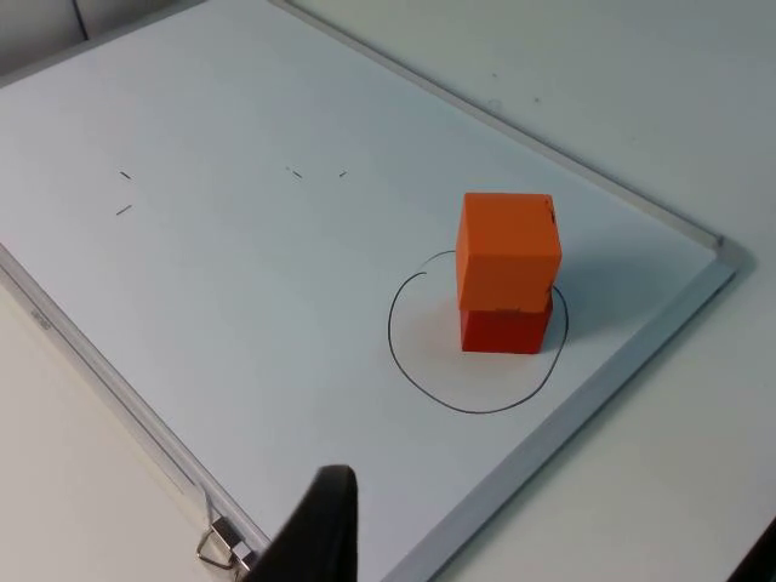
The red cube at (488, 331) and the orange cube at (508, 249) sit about 7.4 centimeters from each other.
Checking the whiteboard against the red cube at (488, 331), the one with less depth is the red cube.
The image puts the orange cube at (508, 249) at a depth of 40.2 centimeters.
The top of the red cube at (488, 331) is 4.7 centimeters above the table.
